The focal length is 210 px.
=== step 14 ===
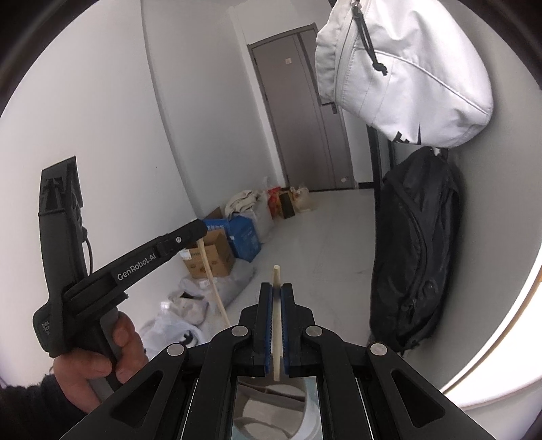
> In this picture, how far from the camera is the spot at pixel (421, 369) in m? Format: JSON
{"value_m": 0.36}
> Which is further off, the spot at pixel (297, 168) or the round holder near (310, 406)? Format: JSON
{"value": "spot at pixel (297, 168)"}
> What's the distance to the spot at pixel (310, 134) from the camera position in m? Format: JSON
{"value_m": 2.15}
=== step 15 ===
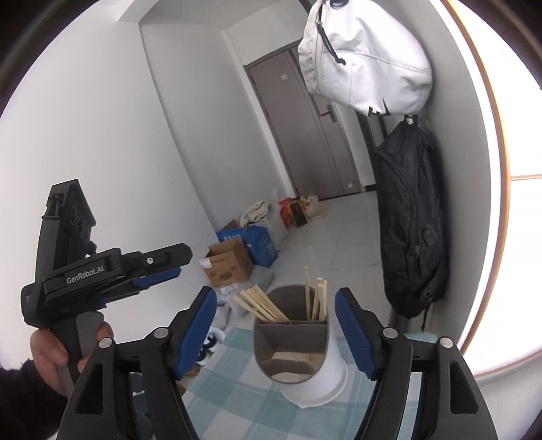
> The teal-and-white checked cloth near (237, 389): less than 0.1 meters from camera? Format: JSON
{"value": false}
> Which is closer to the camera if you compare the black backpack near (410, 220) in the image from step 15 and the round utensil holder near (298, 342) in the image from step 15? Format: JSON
{"value": "round utensil holder"}
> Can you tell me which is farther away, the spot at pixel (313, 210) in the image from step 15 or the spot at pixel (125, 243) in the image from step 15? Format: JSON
{"value": "spot at pixel (313, 210) in the image from step 15"}
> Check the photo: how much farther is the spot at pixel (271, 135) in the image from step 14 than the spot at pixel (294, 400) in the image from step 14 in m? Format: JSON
{"value_m": 2.09}
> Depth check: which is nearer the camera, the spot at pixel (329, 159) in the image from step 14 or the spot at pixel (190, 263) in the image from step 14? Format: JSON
{"value": "spot at pixel (190, 263) in the image from step 14"}
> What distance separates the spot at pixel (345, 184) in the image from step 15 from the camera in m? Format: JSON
{"value_m": 2.37}
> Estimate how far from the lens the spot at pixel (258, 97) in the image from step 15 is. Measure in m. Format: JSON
{"value_m": 2.14}
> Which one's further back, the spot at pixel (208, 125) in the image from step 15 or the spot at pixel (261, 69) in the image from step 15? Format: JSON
{"value": "spot at pixel (261, 69) in the image from step 15"}
